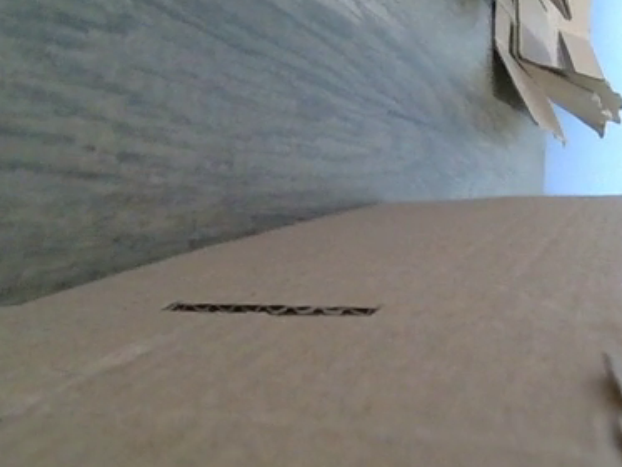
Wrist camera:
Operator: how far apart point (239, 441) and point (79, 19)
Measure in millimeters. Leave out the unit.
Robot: 89
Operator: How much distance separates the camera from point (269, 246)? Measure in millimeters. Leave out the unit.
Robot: 157
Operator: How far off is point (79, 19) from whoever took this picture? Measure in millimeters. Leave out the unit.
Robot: 120
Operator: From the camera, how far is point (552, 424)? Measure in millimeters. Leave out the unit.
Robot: 61
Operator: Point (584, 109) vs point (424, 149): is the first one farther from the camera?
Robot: yes
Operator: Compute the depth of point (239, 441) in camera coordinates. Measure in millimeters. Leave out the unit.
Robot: 61
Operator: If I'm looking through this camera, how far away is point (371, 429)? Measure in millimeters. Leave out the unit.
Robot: 62
